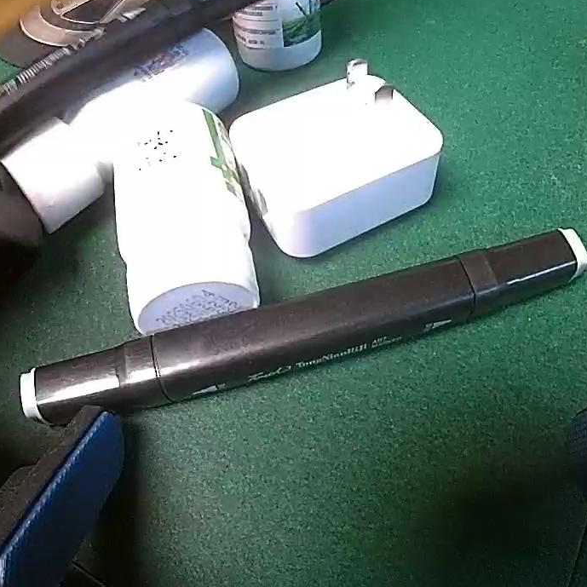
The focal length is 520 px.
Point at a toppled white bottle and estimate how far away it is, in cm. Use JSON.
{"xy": [181, 216], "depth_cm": 11.0}
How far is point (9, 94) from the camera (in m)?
0.12
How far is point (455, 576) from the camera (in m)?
0.09
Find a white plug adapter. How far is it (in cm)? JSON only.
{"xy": [340, 172], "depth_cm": 12.2}
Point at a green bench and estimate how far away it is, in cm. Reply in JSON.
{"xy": [510, 71], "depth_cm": 19.4}
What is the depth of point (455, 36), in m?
0.21
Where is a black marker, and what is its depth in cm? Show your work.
Location: (303, 322)
Edge pixels: (296, 298), (313, 364)
Size in the image = sqrt((313 - 296)^2 + (364 - 298)^2) = 68 px
Physical size: about 1.5 cm
Distance = focal length * physical size / size in the image = 520 * 1.5 / 68 = 11.5 cm
